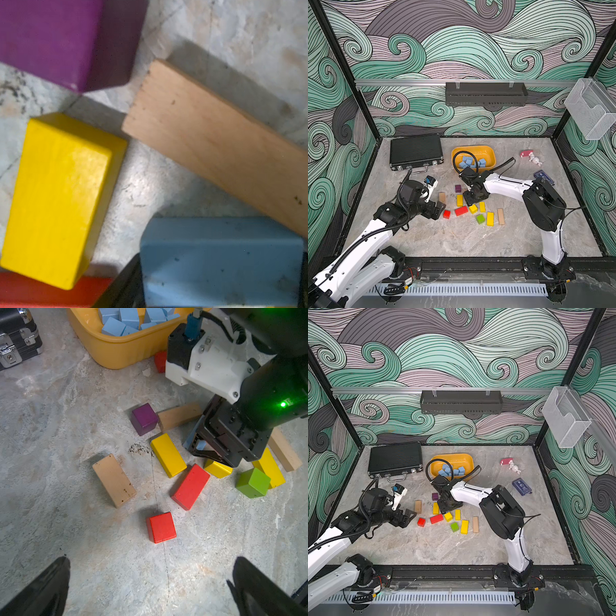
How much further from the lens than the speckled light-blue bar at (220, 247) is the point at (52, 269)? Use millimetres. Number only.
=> 23
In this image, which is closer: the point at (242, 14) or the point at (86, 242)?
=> point at (242, 14)
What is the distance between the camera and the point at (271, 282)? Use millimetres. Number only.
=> 79
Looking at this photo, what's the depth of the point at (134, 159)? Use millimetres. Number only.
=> 98
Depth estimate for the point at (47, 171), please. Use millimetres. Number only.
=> 91
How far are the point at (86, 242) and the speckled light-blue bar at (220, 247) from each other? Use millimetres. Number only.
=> 51
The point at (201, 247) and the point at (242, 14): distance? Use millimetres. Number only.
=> 78
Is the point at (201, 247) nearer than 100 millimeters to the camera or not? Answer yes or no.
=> yes
